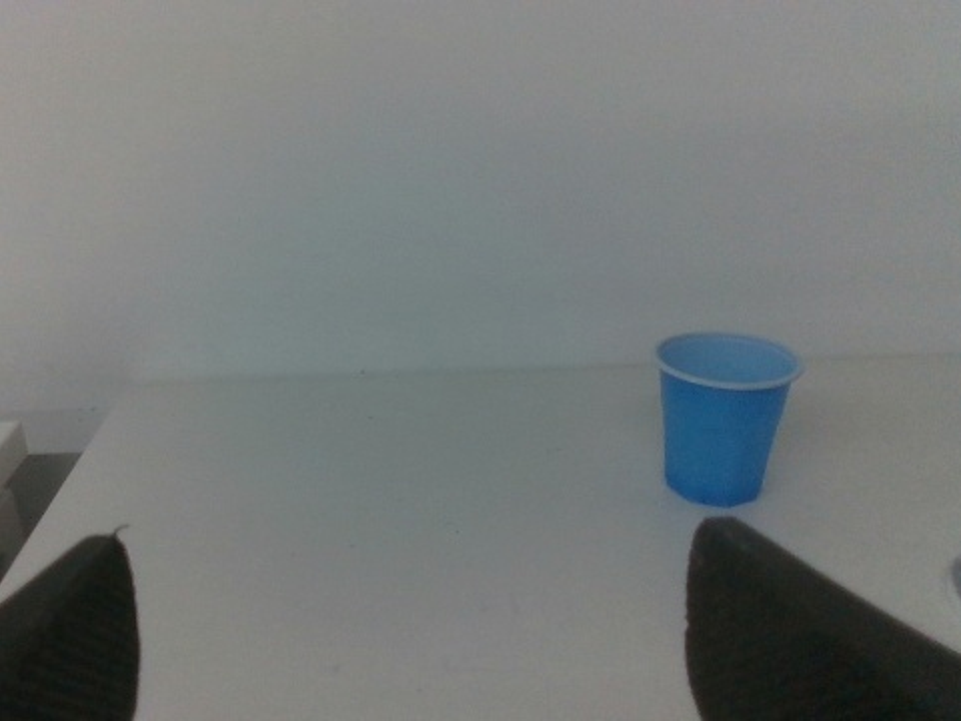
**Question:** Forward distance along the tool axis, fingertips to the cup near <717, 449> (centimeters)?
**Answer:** Approx. 31.1 cm.

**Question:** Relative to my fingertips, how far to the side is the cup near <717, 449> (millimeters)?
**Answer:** Right by 167 mm.

